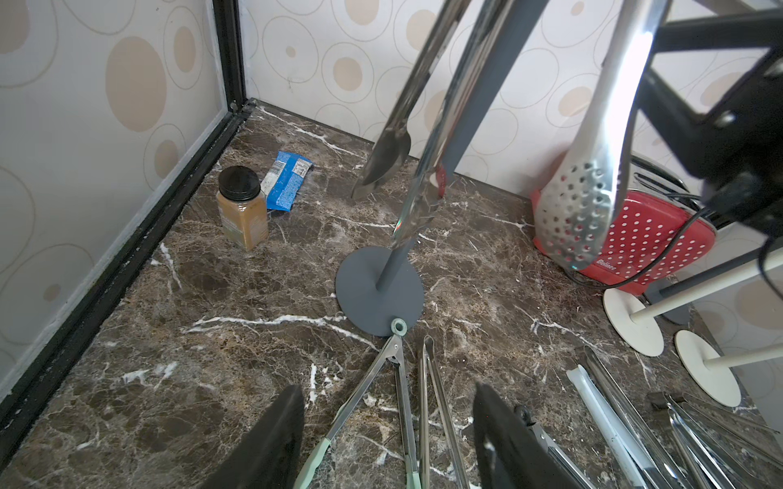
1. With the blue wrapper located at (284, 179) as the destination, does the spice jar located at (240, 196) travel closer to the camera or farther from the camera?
Farther
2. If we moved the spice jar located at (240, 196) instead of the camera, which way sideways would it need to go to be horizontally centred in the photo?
Right
